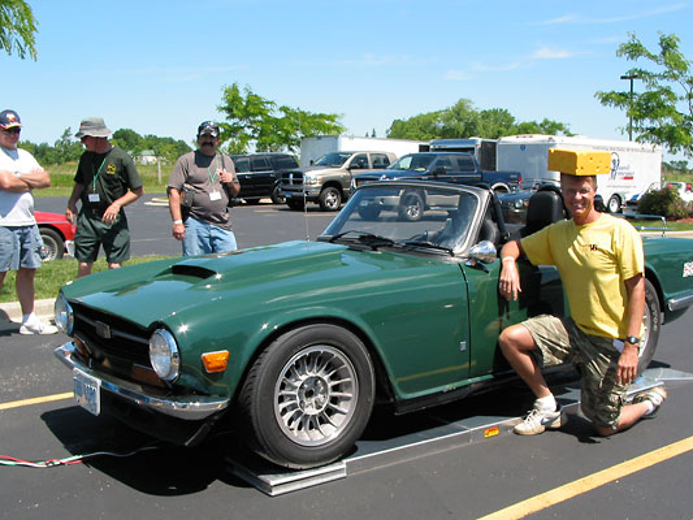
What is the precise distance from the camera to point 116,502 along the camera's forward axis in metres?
3.40

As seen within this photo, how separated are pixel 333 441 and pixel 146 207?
77.9 ft

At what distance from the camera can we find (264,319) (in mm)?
3374

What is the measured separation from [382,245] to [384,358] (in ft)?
3.61

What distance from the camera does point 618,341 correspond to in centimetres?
413

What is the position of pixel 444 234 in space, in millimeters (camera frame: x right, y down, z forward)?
(617, -160, 4506)

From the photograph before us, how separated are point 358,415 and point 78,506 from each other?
1.40m

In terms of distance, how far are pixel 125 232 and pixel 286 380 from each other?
384cm

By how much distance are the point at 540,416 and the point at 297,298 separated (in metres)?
1.79

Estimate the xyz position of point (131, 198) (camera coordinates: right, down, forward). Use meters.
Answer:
(-1.98, -0.57, 6.62)

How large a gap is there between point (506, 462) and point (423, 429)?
58 cm

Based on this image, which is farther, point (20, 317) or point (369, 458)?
point (20, 317)

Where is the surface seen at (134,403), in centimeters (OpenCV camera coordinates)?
(-99, 67, 337)

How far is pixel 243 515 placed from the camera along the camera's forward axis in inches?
128

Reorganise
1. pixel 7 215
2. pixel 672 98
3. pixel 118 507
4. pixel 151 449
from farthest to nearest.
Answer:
pixel 672 98 > pixel 7 215 > pixel 151 449 > pixel 118 507

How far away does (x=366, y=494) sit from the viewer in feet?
11.4

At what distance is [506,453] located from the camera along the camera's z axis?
4028 mm

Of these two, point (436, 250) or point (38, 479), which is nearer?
point (38, 479)

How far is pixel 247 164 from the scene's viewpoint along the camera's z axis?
2629 centimetres

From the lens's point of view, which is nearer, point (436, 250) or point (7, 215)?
point (436, 250)

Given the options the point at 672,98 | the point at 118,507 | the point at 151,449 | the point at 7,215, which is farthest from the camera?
the point at 672,98

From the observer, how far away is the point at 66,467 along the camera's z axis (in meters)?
3.81

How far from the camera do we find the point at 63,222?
427 inches
